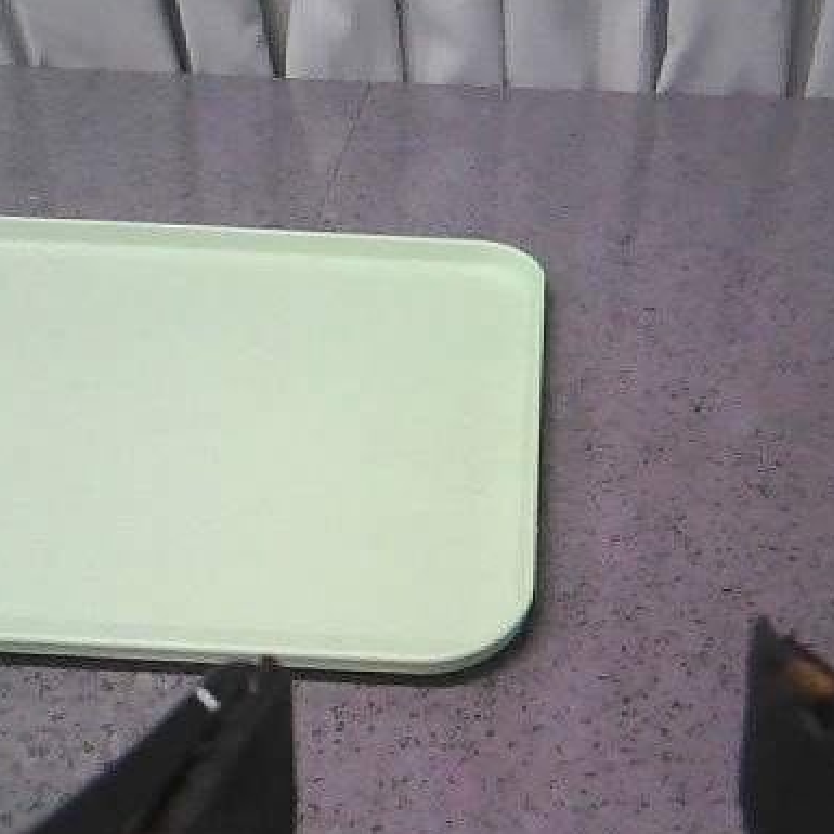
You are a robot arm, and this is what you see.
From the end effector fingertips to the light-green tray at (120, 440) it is 13 inches.
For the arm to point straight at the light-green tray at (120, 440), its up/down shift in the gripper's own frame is 3 inches down.
